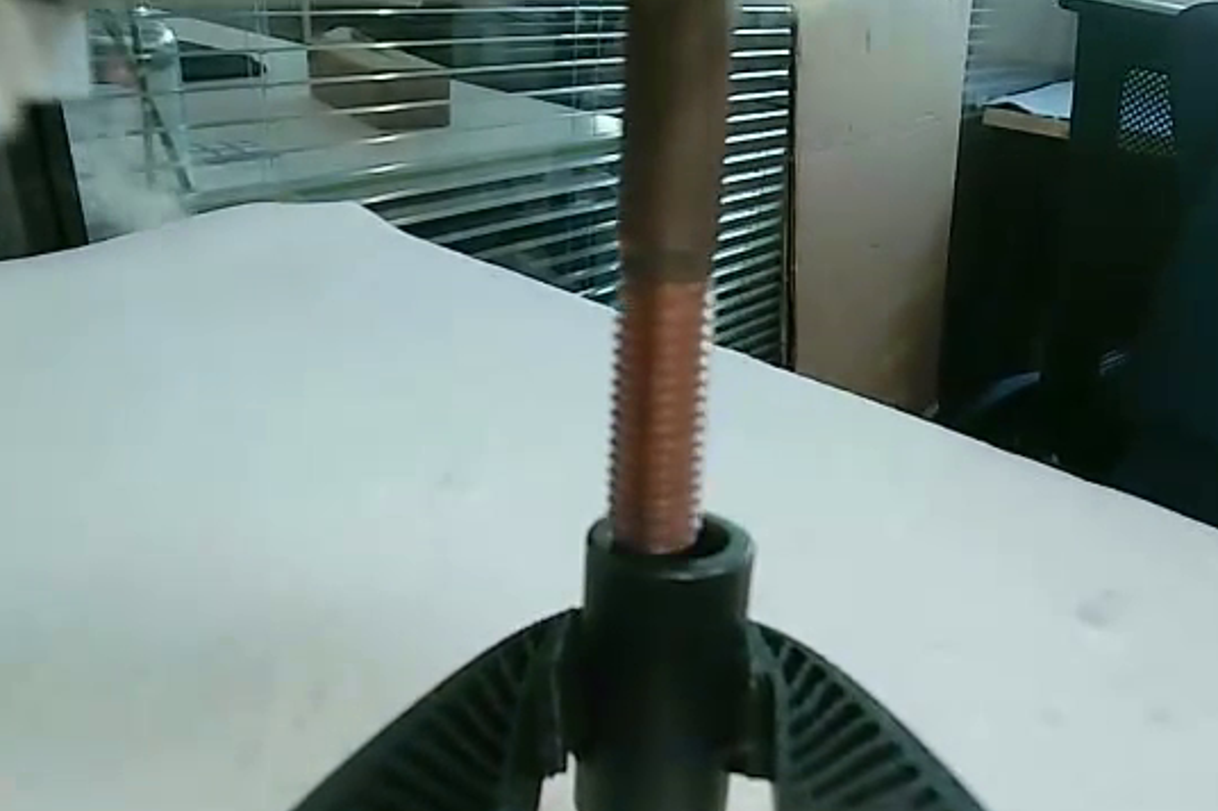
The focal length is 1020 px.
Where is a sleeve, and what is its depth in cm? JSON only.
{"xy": [662, 743], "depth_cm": 12.3}
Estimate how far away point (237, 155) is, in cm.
84.9
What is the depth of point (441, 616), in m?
0.35
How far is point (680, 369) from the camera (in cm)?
11.3
